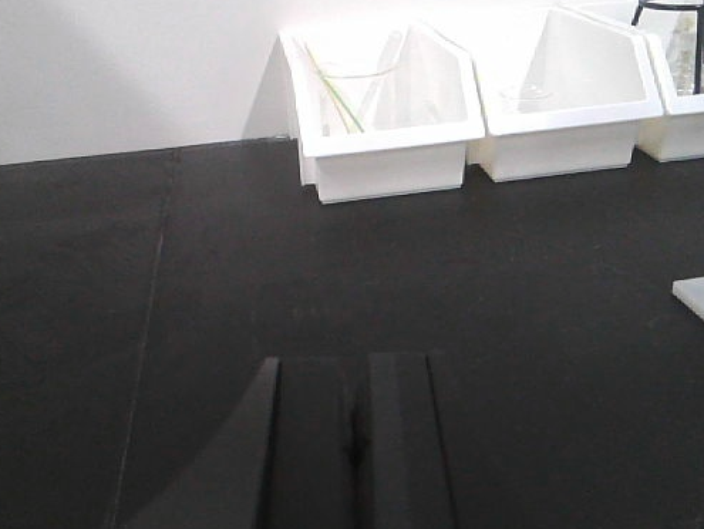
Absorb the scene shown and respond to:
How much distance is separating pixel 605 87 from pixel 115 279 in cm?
47.6

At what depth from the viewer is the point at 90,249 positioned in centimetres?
56.7

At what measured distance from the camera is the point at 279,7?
725 millimetres

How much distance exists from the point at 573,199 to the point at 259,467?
0.547m

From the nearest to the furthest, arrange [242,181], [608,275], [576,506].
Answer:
[576,506], [608,275], [242,181]

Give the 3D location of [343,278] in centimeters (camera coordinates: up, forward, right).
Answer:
(-1.0, 50.0, -0.6)

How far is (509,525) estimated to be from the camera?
81mm

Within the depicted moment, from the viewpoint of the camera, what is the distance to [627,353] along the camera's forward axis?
1.334ft

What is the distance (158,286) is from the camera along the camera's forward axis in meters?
0.507

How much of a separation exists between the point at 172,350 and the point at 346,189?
23.2 centimetres

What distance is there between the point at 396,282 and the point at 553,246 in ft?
0.417

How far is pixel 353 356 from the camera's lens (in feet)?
1.379

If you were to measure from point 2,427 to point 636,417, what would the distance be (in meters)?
0.337

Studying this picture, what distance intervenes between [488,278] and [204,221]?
0.254 metres

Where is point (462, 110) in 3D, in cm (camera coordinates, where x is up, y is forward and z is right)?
(13.3, 59.2, 9.6)

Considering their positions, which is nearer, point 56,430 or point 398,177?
point 56,430

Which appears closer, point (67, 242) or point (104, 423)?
point (104, 423)

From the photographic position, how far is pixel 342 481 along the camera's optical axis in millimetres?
88

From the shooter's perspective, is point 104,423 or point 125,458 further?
point 104,423

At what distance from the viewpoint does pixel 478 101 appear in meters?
0.586

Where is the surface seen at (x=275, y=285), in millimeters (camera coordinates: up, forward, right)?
(-15, 498, -55)

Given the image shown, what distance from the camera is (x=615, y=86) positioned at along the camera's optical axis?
25.29 inches

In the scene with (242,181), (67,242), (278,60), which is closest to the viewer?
(67,242)
